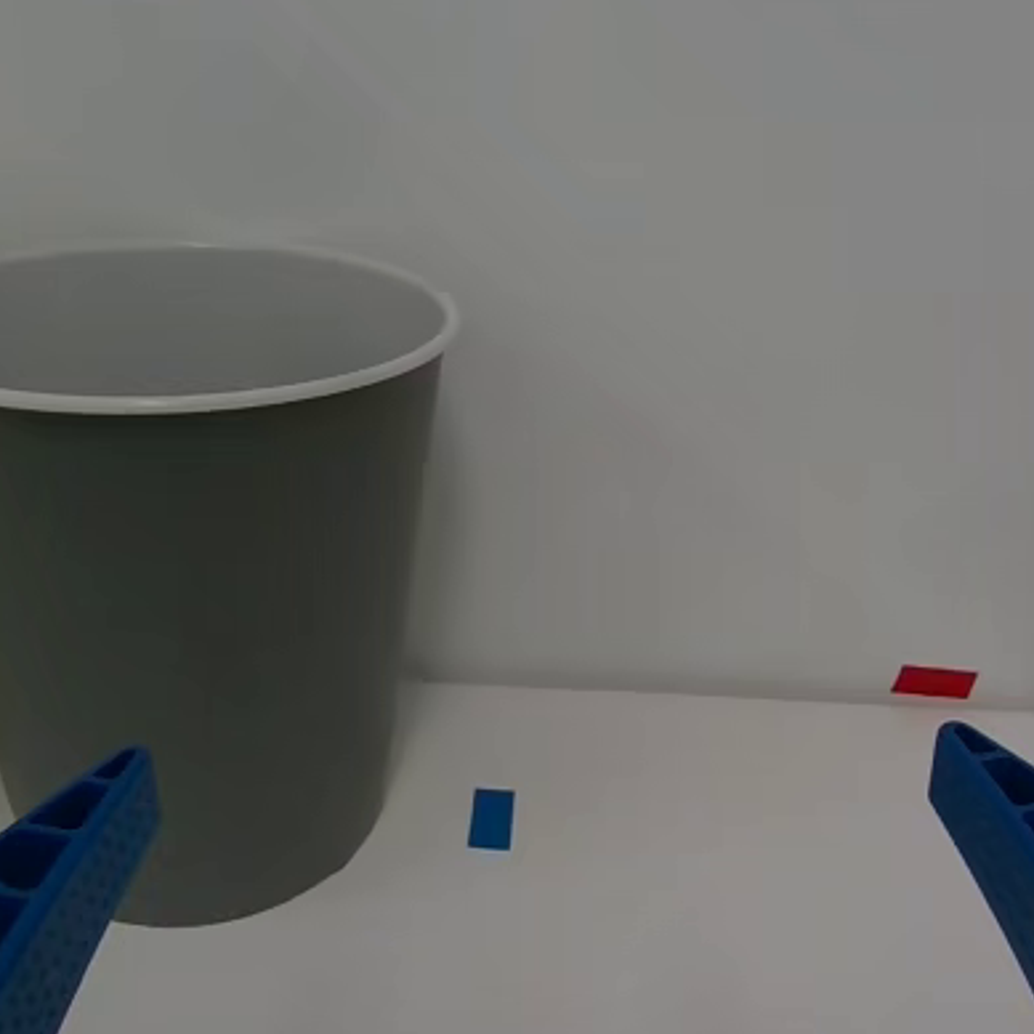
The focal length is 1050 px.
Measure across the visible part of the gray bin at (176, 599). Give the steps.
Actual size ≈ 28.4 cm
Edge pixels: (184, 248), (184, 926)
Size in the image = 926 - 248 = 678 px
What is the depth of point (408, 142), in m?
0.455
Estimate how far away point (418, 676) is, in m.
0.575
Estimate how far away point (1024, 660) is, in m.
0.576
